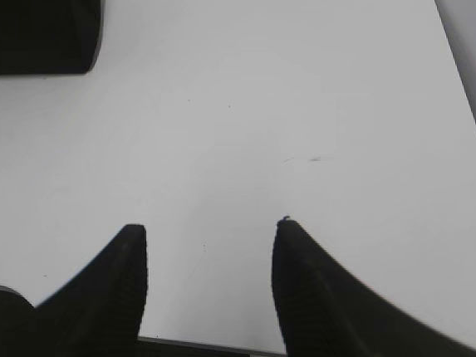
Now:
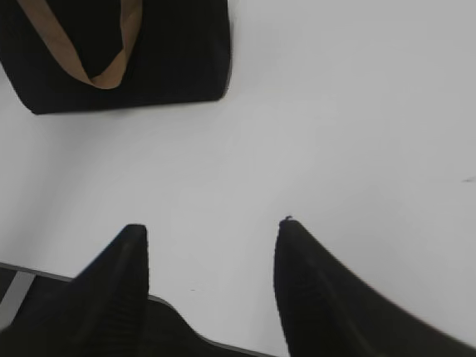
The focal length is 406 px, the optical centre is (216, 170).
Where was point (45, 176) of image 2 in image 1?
out of view
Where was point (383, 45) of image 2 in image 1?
[251, 31]
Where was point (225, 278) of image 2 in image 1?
[82, 262]
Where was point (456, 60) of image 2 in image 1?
[313, 50]
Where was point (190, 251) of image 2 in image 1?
[44, 236]
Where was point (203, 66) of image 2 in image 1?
[65, 35]
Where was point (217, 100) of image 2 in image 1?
[83, 74]
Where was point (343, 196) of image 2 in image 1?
[206, 175]
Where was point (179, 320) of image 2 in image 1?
[28, 309]
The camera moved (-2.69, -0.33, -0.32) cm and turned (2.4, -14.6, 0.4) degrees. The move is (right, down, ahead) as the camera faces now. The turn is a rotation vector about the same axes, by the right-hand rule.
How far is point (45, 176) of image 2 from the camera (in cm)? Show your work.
Match in image 1: out of view, so can't triangulate
Depth by eye ≈ 41.8 cm
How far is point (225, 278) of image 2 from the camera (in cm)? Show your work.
Match in image 1: (82, 262)
Lens distortion: small
With the camera's turn undone = (82, 262) rotated by (-2.4, 14.6, -0.4) degrees = (190, 276)
Shift in x = 190 − 225 = -35 px
Pixels from centre = 190 − 216 = -26 px
Depth = (focal length × move right − pixels from centre × move ahead) ÷ shift = (406 × (-2.69) − (-26) × (-0.32)) ÷ (-35) = (-1092.14 − 8.32) ÷ (-35) = -1100.46 ÷ (-35) = 31.4 cm
